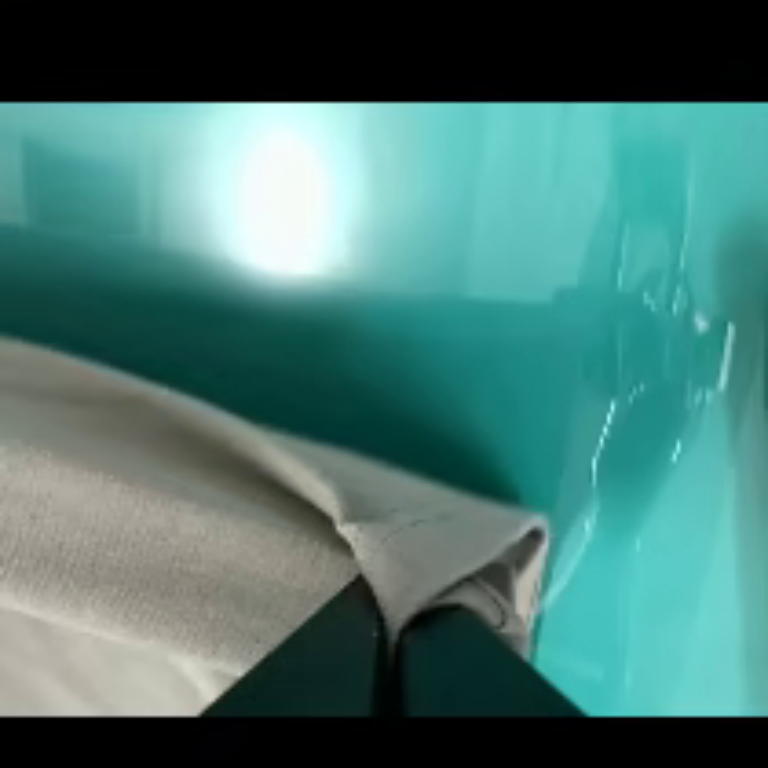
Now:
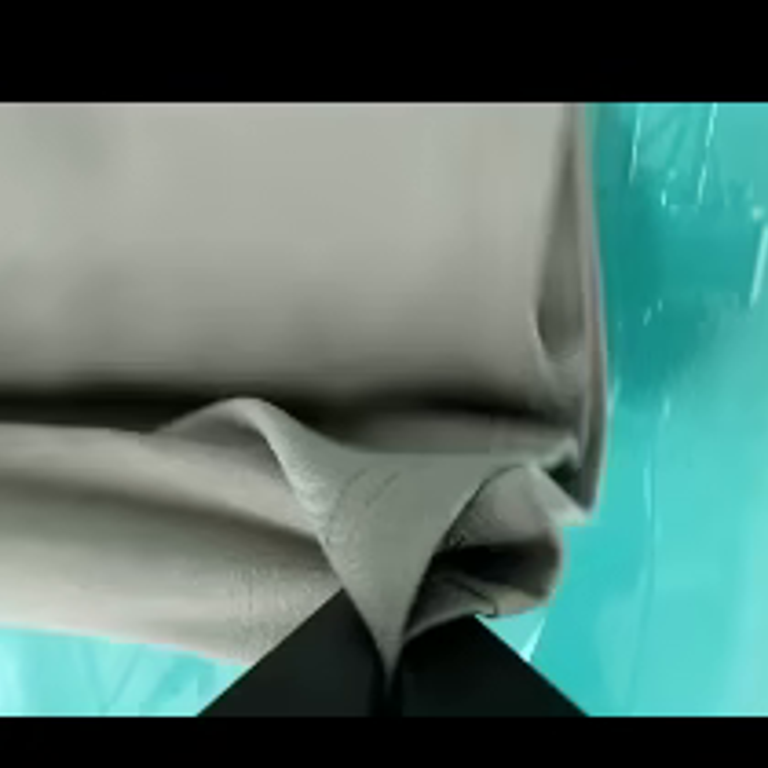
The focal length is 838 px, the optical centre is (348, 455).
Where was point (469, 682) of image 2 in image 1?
on the gripper
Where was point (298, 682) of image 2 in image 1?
on the gripper
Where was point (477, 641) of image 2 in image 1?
on the gripper
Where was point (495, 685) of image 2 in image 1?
on the gripper
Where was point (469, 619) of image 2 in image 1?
on the gripper
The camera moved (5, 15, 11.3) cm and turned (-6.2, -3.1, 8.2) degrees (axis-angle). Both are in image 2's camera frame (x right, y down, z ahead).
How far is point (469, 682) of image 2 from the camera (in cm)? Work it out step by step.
Same point in image 1: it moves with the camera, so can't triangulate
Depth ≈ 11.2 cm
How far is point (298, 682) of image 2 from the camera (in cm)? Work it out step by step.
Same point in image 1: it moves with the camera, so can't triangulate
Depth ≈ 11.3 cm
